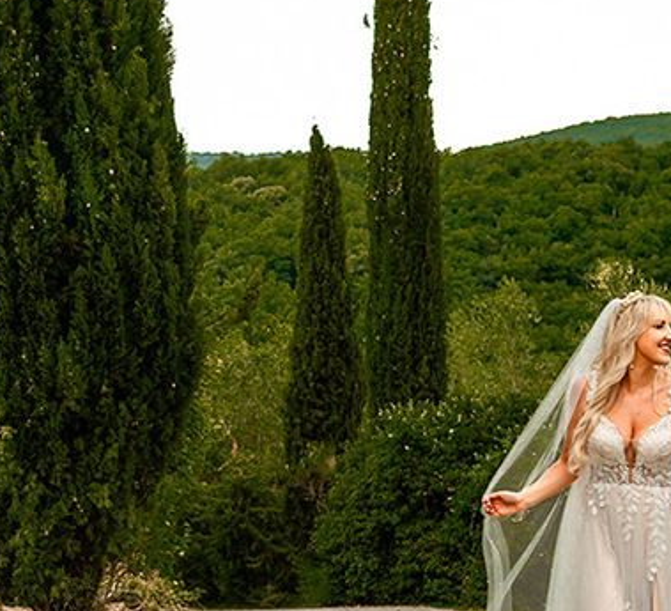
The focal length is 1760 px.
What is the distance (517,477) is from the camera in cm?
931

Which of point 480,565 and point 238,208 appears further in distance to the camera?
point 238,208

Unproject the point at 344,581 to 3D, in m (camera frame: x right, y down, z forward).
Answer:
(0.14, 4.50, 28.51)

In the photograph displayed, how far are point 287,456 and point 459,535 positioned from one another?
7.28 meters

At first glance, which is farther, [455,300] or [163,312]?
[455,300]

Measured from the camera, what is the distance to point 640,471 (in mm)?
8566

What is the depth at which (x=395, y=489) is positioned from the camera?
1089 inches

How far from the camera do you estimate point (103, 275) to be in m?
15.8

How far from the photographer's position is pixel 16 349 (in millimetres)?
15916

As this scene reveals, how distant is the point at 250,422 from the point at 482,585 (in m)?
12.6

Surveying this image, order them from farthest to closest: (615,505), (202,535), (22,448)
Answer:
(202,535) > (22,448) > (615,505)

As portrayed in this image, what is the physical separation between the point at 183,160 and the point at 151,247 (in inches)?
40.5

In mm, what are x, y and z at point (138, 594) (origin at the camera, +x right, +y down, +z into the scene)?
(-2224, 3261, 19761)

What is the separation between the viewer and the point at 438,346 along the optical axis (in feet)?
104

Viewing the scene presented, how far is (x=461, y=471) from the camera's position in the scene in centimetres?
2693

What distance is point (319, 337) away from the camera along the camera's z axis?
1319 inches

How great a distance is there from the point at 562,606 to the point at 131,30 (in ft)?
30.1

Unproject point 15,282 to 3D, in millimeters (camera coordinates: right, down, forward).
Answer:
(-2902, -206, 16011)

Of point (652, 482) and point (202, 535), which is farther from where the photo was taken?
point (202, 535)

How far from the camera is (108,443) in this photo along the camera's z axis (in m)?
15.8

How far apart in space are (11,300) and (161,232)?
1489 millimetres

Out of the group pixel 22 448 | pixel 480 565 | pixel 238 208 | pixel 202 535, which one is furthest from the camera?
pixel 238 208

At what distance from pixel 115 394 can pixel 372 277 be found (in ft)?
54.5
